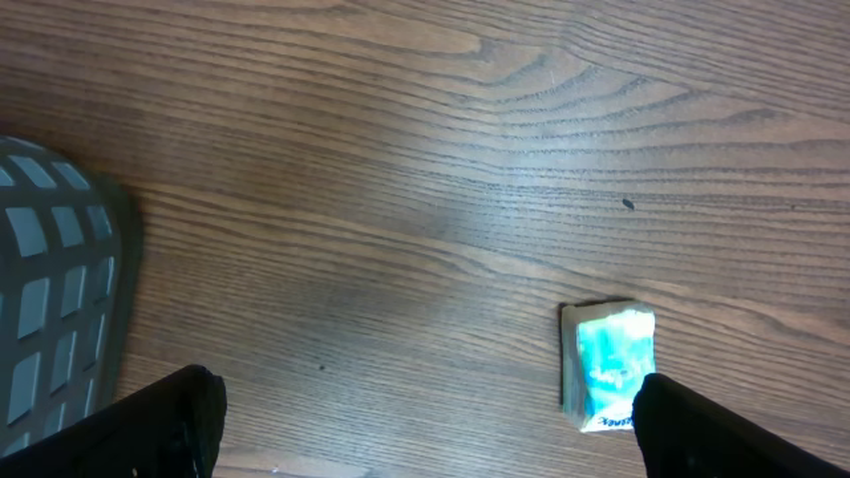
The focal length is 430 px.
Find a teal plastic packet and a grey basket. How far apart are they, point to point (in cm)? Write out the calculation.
Teal plastic packet: pixel (606, 329), depth ≈ 24.9 cm
Grey basket: pixel (69, 217), depth ≈ 18.4 cm
Offset across the image ≈ 26.6 cm
Depth offset = 24.9 − 18.4 = 6.5 cm
Total distance = √(offset across the image² + depth offset²) = √(26.6² + 6.5²) = 27.4 cm
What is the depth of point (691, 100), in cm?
25.9
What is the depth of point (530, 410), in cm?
28.6
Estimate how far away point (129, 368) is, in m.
0.274
